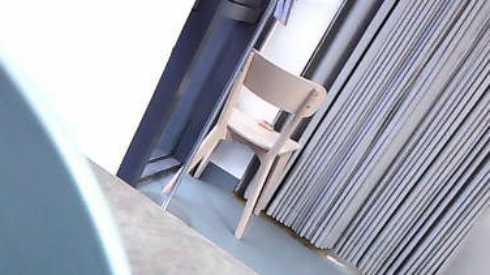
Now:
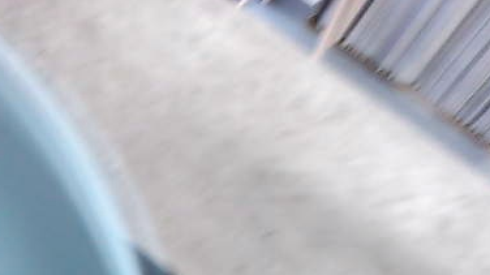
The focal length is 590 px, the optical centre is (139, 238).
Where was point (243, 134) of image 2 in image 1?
out of view
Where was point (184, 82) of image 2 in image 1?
hidden
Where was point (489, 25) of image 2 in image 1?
[391, 199]
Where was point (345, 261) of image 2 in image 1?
out of view
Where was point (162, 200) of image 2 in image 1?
out of view
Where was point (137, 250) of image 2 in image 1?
out of view
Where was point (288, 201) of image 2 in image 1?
out of view
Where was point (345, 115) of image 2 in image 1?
out of view
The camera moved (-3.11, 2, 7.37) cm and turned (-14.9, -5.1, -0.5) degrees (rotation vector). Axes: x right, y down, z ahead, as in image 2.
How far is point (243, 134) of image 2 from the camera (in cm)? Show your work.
Same point in image 1: out of view, so can't triangulate
Depth ~ 56.1 cm
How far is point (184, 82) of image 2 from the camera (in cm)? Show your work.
Same point in image 1: hidden, so can't triangulate
Depth ~ 58.1 cm
